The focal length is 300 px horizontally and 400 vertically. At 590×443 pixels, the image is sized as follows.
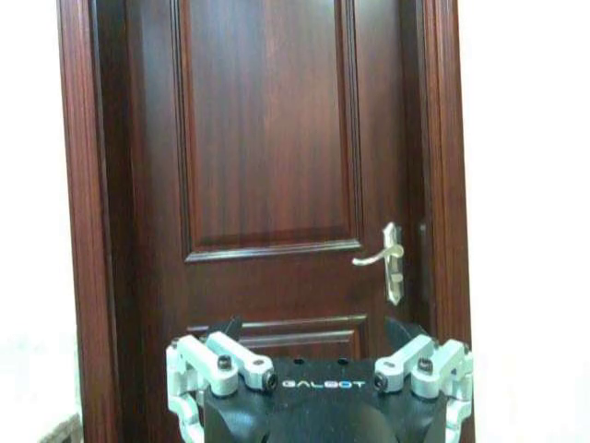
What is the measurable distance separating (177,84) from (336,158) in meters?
0.418

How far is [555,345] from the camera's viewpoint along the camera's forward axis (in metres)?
0.601

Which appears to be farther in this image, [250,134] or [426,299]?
[250,134]

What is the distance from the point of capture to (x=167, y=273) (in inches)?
29.16

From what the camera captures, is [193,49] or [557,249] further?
[193,49]

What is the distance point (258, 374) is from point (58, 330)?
74.4cm

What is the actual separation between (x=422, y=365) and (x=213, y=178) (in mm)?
679

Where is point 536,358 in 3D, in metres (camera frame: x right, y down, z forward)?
(0.476, 0.202, 0.603)

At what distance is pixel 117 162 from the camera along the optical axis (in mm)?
687

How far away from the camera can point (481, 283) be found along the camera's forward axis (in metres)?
0.609

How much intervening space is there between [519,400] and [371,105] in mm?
562

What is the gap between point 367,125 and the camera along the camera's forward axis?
71.8 centimetres

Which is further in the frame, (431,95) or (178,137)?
(178,137)

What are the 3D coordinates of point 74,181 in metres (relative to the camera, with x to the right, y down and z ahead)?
(-0.487, -0.070, 0.642)

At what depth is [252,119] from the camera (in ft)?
2.411

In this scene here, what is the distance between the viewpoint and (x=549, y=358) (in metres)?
0.601

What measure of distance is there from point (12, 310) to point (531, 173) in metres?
1.133

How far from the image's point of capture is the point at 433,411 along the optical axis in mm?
114

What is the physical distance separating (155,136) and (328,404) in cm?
76.1

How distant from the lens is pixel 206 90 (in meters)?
0.741

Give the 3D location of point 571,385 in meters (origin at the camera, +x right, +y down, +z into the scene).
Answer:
(0.539, 0.240, 0.599)
